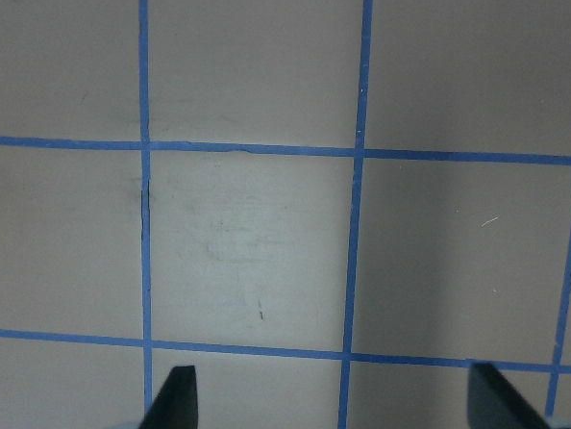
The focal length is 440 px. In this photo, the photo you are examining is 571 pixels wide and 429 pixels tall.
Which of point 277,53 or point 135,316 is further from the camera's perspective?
point 135,316

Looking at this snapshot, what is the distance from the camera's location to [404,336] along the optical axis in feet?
1.69

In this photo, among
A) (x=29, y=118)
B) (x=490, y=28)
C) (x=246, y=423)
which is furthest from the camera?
(x=246, y=423)

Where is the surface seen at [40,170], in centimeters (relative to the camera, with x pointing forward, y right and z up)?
(52.4, -28.5, 5.1)

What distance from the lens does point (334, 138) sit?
19.29 inches

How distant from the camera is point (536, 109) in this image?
1.531 feet

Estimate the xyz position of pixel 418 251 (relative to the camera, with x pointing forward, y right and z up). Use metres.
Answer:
(0.500, 0.151, -0.042)

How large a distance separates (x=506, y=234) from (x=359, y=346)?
0.691ft

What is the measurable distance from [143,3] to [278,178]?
239mm

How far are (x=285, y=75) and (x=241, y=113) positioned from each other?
0.208ft

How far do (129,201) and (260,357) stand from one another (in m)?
0.24

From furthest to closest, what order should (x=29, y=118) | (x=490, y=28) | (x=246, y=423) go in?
(x=246, y=423)
(x=29, y=118)
(x=490, y=28)

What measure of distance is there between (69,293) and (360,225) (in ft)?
1.18

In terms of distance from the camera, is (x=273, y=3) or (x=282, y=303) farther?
(x=282, y=303)

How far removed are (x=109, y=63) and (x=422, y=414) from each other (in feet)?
1.79

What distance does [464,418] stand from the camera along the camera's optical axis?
52.5cm

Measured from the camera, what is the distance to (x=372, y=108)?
1.580 feet

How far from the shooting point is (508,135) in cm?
47.3

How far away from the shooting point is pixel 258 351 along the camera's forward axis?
0.54m

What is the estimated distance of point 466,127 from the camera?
18.73 inches

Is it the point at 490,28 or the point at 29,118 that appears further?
the point at 29,118

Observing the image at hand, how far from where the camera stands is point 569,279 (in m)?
0.49

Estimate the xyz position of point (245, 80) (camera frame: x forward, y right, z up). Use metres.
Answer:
(0.489, -0.044, 0.147)
